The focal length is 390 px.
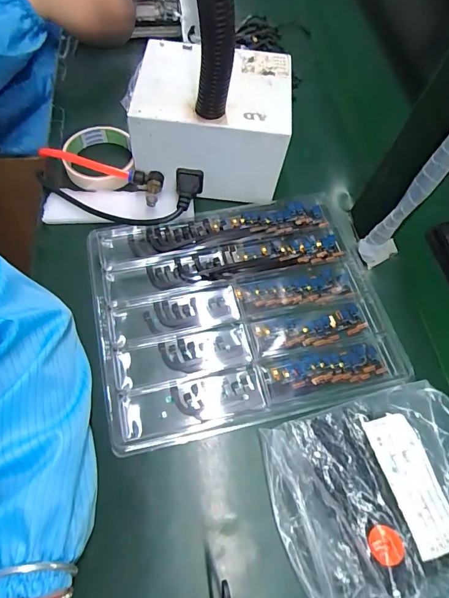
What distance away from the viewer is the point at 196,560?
0.296 meters

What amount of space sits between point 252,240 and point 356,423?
0.654ft

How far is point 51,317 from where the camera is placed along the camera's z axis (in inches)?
11.66

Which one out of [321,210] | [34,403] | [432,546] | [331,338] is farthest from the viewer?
[321,210]

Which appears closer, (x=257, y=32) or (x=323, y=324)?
(x=323, y=324)

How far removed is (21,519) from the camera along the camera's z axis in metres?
0.244

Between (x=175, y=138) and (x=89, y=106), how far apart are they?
210 mm

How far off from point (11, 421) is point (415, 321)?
411 mm

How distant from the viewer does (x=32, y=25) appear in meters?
0.451

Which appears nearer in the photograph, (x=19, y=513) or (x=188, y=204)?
(x=19, y=513)

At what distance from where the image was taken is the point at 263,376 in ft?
1.159

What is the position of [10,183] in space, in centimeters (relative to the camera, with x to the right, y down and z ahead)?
(-41.3, -22.4, 71.6)

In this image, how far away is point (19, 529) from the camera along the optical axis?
0.243m

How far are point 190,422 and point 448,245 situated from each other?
0.324m

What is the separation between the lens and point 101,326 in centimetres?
34.7

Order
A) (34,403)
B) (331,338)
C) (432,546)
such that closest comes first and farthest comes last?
(34,403) < (432,546) < (331,338)

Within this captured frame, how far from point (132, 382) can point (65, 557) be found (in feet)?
0.429

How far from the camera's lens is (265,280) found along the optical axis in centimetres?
39.3

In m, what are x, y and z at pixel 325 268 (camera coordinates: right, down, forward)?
(0.105, -0.032, 0.404)

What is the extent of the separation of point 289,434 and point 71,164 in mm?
354

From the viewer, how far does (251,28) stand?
23.90 inches

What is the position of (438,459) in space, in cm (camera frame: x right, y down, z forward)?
(17.3, 13.0, 32.8)

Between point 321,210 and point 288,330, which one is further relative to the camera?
point 321,210
